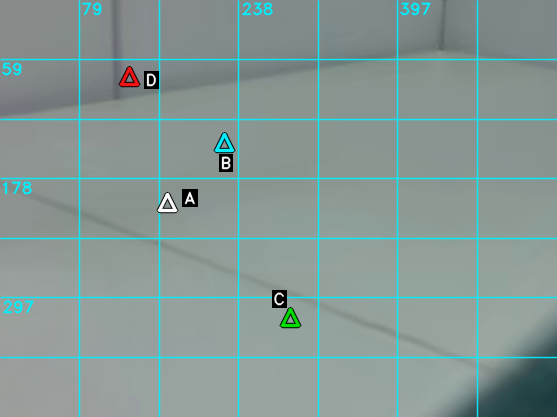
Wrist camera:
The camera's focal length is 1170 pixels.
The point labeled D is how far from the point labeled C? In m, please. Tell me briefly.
Estimated: 0.441 m.

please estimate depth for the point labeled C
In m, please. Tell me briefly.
Depth: 0.491 m.

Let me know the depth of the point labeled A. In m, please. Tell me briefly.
It's about 0.644 m away.

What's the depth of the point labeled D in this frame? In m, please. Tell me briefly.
Roughly 0.891 m.

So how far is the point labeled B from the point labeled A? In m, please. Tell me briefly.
My estimate is 0.145 m.

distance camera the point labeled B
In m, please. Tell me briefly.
Estimated at 0.781 m.

